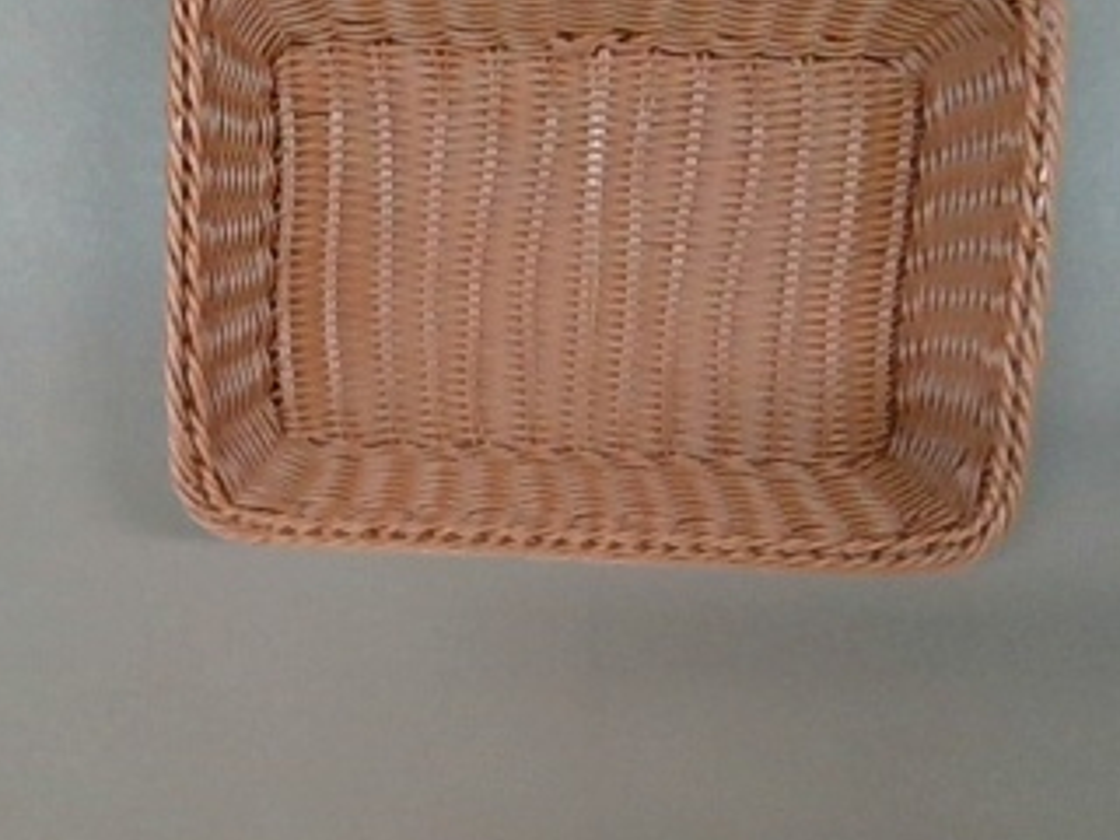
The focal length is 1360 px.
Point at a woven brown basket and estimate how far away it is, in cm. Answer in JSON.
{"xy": [621, 243], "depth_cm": 58.9}
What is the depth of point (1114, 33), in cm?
57.4
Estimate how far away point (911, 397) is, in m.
0.586
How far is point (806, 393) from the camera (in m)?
0.599
